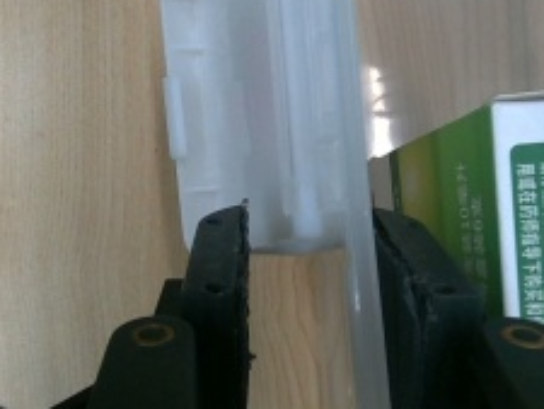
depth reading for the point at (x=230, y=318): 0.074 m
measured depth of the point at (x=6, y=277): 0.176 m
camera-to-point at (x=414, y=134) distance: 0.181 m
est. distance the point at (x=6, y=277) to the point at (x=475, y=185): 0.153 m
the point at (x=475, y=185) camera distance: 0.094 m
